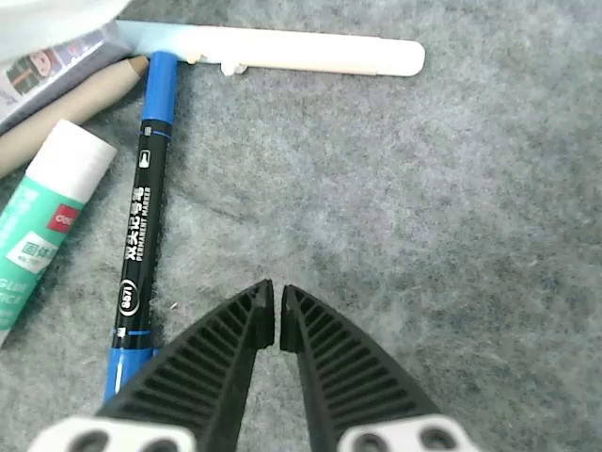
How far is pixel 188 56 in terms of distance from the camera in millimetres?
151

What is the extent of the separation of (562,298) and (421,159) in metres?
0.063

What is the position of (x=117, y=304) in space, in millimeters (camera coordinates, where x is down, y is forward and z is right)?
(25, 138, -62)

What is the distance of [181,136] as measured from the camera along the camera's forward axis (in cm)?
15.4

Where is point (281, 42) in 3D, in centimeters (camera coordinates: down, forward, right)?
(-6.3, 14.5, -0.9)

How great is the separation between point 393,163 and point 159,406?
102 millimetres

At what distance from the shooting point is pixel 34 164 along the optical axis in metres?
0.142

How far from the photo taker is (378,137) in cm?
14.7

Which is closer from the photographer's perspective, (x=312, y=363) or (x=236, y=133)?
(x=312, y=363)

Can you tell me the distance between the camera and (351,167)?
0.481ft

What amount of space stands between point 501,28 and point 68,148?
6.07 inches

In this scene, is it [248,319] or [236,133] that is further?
[236,133]

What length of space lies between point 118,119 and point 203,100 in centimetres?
3.3

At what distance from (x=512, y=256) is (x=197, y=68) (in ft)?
0.420

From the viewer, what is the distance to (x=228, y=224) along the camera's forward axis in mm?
147

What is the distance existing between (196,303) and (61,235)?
5.3 cm

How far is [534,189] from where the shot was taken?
0.140m

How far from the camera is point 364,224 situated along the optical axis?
0.143 meters

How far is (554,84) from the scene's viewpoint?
0.475 ft

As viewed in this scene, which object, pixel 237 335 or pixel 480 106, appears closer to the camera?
pixel 237 335

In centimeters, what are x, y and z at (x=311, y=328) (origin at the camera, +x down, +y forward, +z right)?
(2.6, 11.0, 0.1)
